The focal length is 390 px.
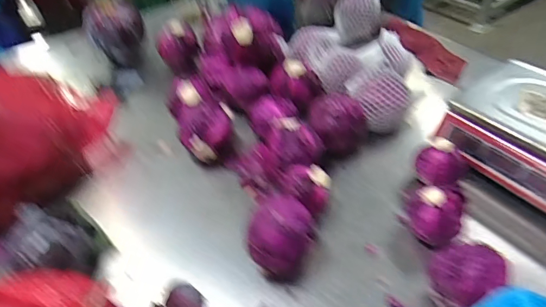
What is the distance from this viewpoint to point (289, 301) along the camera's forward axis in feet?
1.972

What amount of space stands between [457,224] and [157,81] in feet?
3.138

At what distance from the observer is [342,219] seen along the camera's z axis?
717mm

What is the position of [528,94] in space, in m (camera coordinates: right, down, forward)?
(0.485, -0.112, 0.745)

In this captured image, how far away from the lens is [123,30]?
112.9cm

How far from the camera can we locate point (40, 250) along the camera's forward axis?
0.591m

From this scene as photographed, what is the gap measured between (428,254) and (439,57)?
0.594 m

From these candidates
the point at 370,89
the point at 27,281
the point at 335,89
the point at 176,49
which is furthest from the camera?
the point at 176,49

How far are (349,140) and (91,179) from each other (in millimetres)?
548

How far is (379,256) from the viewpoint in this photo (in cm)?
64.8

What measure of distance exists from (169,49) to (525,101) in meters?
0.851

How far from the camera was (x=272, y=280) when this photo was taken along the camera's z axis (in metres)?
0.627

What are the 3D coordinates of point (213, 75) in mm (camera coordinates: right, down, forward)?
(-150, -195, 982)

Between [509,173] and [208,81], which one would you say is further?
[208,81]

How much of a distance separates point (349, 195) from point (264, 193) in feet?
0.538

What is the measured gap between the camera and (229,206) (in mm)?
745

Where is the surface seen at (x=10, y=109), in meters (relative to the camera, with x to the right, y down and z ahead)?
(-0.474, -0.080, 0.710)

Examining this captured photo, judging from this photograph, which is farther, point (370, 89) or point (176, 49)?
point (176, 49)

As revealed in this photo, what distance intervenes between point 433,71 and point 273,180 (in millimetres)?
550

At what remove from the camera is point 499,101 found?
2.464 ft

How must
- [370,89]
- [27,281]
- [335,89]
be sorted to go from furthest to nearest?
[335,89], [370,89], [27,281]

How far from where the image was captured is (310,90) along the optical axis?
0.890 meters

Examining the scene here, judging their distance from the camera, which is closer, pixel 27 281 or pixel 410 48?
pixel 27 281
